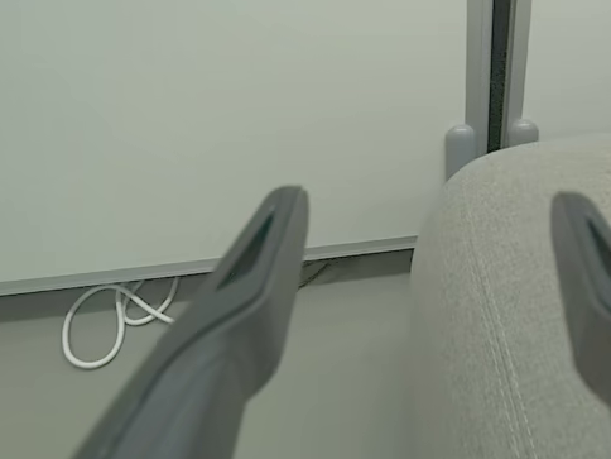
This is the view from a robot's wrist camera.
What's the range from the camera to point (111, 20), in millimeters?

674 millimeters

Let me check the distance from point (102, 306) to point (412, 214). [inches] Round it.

17 inches

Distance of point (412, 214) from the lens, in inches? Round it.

32 inches

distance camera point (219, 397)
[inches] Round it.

3 inches

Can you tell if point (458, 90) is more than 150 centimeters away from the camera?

No

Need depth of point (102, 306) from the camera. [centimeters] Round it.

93 centimeters

